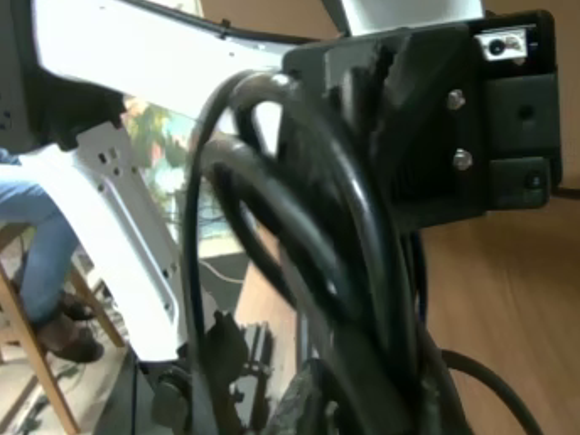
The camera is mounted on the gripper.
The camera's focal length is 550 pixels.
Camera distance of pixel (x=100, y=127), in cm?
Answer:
approx. 44.7cm
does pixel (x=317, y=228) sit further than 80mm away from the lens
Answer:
yep
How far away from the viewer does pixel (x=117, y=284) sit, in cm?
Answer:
approx. 47.7cm
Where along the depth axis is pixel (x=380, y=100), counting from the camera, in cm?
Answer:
approx. 16.3cm
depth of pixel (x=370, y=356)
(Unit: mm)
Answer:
approx. 94mm
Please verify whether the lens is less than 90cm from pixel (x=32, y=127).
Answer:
yep
